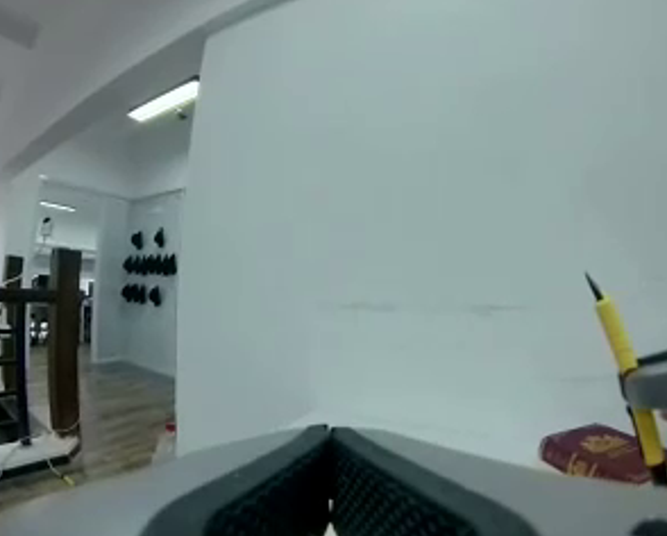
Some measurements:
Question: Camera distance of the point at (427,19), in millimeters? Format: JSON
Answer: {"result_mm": 841}

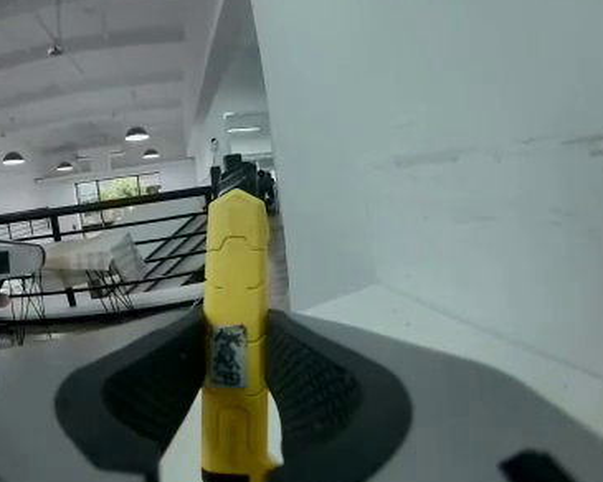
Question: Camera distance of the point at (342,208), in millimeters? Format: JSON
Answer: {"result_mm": 710}

